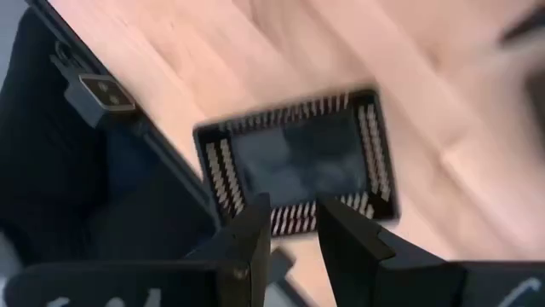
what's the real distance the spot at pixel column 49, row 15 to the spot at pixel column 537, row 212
0.534 m
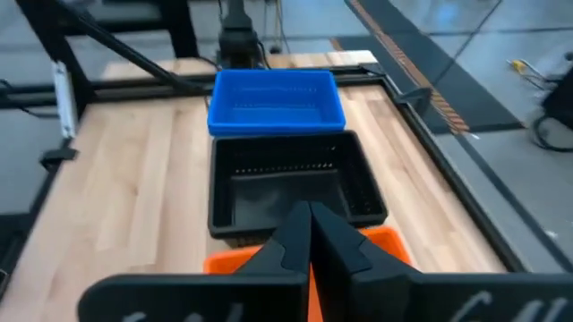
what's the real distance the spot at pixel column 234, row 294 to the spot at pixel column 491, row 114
2.637 m
